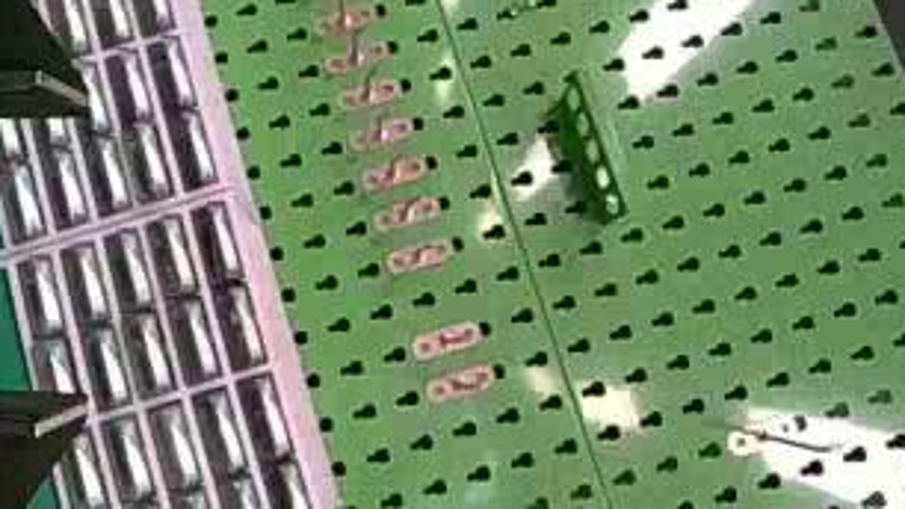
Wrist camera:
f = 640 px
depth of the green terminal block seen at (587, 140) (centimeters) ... 69.2
